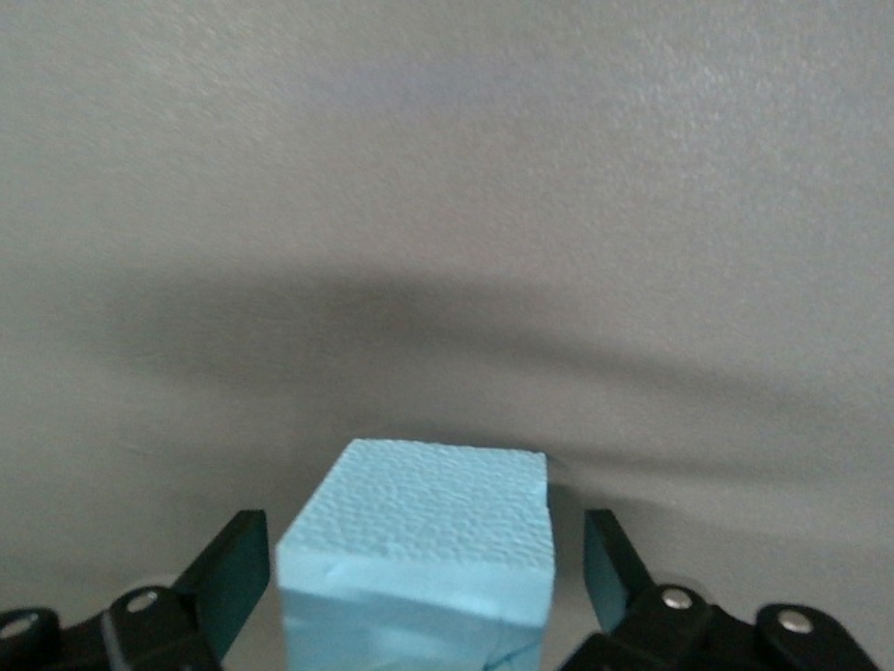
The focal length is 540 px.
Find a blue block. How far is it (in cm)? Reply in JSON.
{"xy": [416, 559], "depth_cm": 10.8}
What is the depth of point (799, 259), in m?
0.144
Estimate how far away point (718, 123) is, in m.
0.140
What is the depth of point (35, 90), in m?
0.156
